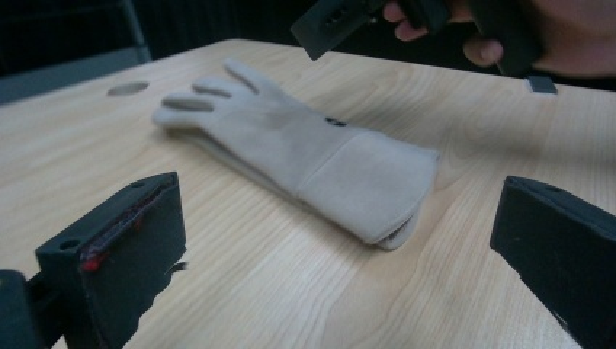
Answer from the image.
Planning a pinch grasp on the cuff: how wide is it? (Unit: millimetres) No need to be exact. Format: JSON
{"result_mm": 62}
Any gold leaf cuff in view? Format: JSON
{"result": false}
